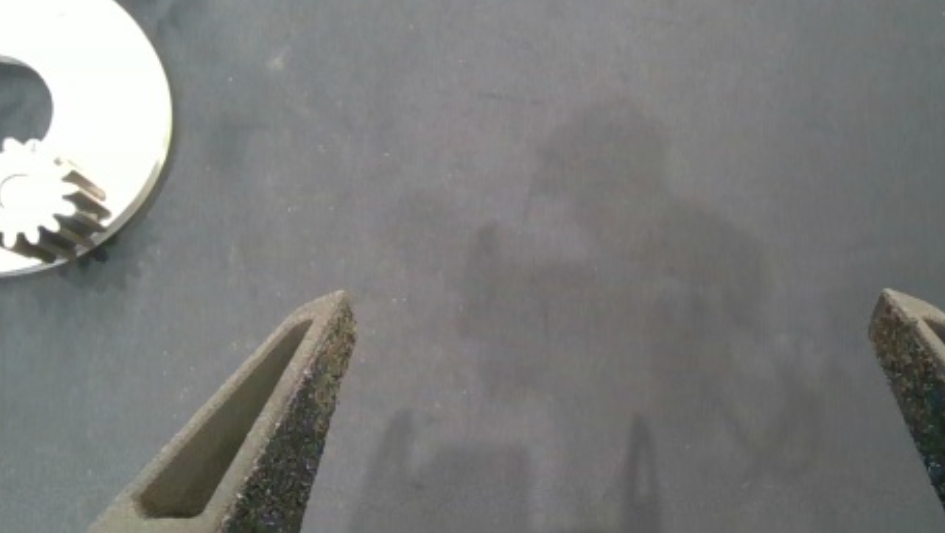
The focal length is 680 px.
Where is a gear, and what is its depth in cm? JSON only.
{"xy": [40, 214], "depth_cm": 23.8}
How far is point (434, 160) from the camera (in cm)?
29.9
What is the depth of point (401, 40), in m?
0.304
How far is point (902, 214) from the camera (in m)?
0.323
